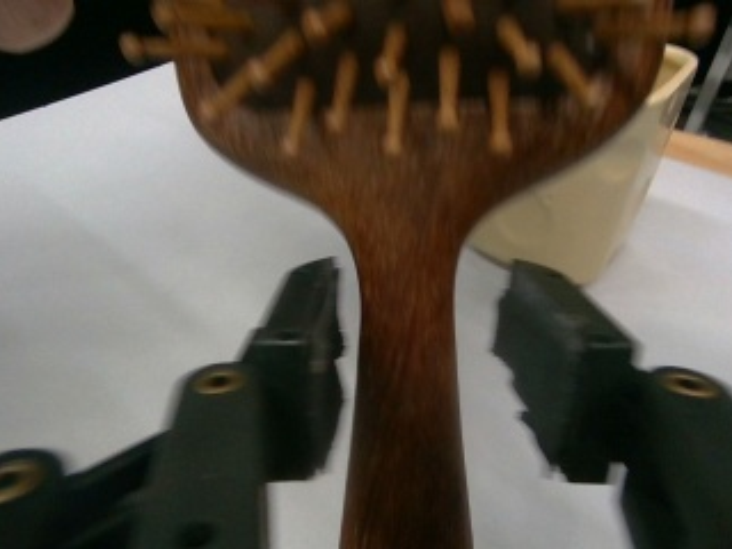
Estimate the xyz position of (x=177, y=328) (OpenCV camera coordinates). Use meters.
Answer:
(-0.098, 0.028, 0.259)

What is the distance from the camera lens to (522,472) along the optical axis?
0.650 ft

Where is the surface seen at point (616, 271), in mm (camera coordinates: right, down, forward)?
(143, -2, 282)

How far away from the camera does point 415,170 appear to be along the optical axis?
8.6 centimetres

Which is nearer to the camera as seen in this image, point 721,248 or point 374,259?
point 374,259

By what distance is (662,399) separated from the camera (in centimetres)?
6.8

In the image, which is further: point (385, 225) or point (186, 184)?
point (186, 184)

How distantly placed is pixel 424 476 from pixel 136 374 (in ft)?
0.66

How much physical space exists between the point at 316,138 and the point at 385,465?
5.7cm

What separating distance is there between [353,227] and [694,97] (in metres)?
1.83

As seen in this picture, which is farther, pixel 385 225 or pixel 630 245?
pixel 630 245

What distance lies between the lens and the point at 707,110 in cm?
142.5

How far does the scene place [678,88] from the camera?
20.8 cm

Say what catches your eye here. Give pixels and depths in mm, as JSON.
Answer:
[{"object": "handle", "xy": [403, 378], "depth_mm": 83}]

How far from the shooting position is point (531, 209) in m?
0.25

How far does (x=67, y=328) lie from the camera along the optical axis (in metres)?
0.26

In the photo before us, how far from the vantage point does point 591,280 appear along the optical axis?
10.45 inches

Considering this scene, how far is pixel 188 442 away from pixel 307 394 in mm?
20
